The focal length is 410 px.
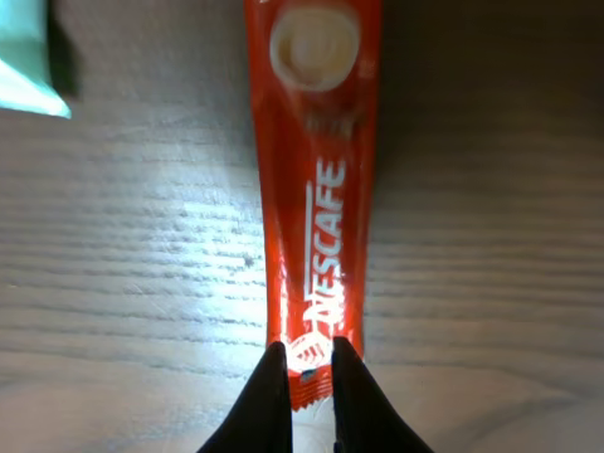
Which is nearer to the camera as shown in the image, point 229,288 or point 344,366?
point 344,366

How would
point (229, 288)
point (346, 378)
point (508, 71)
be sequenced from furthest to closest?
1. point (229, 288)
2. point (508, 71)
3. point (346, 378)

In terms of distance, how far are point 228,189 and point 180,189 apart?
1.3cm

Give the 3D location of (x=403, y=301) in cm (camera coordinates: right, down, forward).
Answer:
(3.1, 2.3, 12.6)

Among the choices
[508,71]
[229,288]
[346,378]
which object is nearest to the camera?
[346,378]

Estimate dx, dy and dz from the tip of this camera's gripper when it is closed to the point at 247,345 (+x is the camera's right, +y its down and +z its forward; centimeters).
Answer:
(-1.7, 0.5, 3.9)

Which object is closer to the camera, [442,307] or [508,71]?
[508,71]

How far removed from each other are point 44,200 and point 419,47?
10.6 centimetres

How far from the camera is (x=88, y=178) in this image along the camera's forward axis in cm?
10.9

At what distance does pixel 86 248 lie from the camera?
118mm

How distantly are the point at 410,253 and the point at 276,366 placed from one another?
5.7 cm

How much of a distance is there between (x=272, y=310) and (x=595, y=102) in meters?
0.10

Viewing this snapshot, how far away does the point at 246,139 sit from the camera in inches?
4.10

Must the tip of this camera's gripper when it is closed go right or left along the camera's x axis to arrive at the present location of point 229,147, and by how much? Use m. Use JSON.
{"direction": "left", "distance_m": 0.018}

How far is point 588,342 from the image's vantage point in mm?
133

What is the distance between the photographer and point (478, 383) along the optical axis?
141 millimetres

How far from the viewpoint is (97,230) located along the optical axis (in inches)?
4.56

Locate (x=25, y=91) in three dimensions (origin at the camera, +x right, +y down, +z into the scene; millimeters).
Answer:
(-60, -29, 87)

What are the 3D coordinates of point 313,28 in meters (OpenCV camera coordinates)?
(0.002, -0.040, 0.082)

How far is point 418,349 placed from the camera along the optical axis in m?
0.14

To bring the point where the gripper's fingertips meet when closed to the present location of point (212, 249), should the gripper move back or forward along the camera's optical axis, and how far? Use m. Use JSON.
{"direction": "forward", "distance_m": 0.024}

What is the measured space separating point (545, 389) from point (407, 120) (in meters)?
0.11

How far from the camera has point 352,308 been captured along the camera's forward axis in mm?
118

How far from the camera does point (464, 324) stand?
0.427 feet

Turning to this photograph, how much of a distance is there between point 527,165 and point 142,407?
148mm

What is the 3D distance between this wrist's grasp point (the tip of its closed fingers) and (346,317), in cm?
2.7

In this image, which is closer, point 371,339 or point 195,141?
point 195,141
